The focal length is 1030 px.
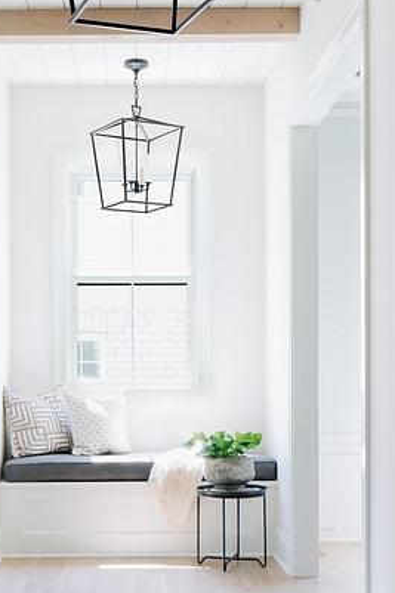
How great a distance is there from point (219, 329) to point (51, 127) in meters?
1.77

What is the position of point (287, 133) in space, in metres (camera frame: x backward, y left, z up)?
(-5.78, -0.50, 0.91)

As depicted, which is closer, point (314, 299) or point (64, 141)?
point (314, 299)

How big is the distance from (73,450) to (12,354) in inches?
33.3

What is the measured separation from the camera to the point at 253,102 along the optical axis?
698 centimetres

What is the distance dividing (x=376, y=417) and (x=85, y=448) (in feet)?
10.1

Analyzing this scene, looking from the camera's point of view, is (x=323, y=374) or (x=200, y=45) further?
(x=323, y=374)

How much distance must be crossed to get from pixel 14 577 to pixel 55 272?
2.17 meters

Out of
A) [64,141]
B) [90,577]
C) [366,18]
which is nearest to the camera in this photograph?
[366,18]

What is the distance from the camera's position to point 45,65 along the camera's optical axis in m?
6.30

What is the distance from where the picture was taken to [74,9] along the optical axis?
2.63 meters

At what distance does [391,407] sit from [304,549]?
7.70 feet

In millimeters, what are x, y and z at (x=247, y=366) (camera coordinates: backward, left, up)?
(-6936, -333, -466)

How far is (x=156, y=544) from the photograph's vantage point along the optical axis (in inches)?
242

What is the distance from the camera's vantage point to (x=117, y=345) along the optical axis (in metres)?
6.96

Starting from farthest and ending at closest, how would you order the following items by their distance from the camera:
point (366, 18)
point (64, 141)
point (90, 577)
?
point (64, 141) > point (90, 577) > point (366, 18)

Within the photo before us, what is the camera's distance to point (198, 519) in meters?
5.90

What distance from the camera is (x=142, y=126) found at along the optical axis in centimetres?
681

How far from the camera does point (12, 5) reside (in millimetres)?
5225

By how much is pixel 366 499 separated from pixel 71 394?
3.08m

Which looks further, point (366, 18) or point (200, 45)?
point (200, 45)

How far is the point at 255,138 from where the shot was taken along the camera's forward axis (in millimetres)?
6974

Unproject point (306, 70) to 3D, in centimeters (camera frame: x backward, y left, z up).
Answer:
(-518, -54, 113)
